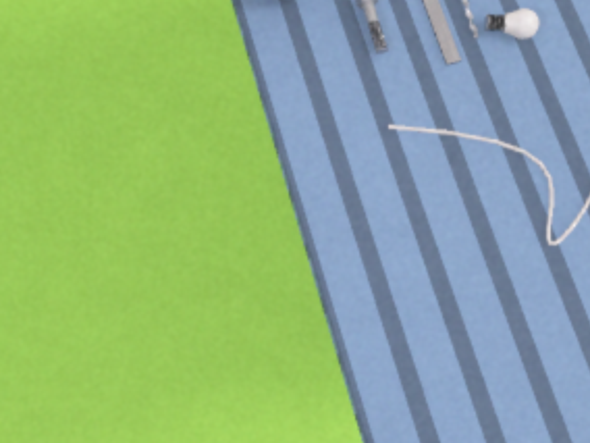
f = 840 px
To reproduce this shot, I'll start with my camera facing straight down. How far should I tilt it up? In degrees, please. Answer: 15
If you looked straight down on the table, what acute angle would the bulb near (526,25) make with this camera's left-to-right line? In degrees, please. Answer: 2
